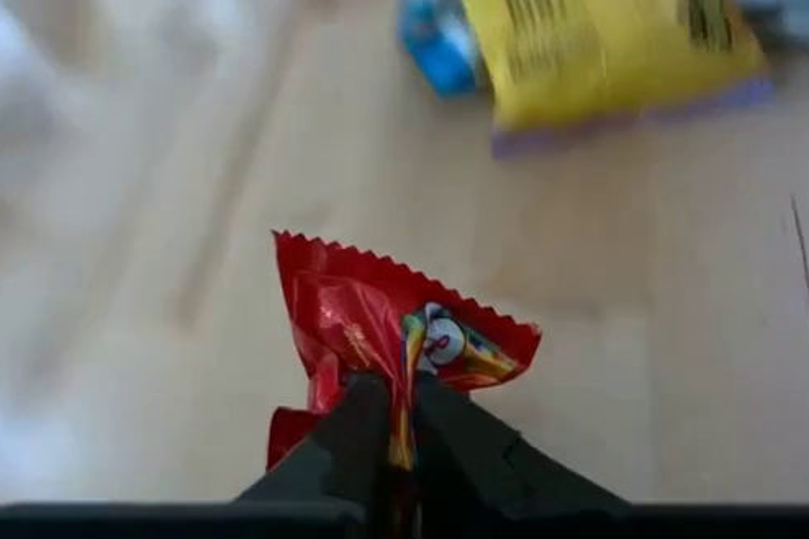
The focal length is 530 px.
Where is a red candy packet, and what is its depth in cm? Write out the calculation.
Pixel: (382, 321)
Endpoints: (298, 351), (531, 358)
Apparent span = √((531 − 298)² + (358 − 351)²) = 233 px
Physical span ≈ 4.9 cm
Distance from the camera = focal length × physical span ÷ apparent span = 530 × 4.9 ÷ 233 = 11.1 cm
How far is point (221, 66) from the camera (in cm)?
24.5
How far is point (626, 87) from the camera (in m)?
0.150
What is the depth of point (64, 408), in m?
0.174
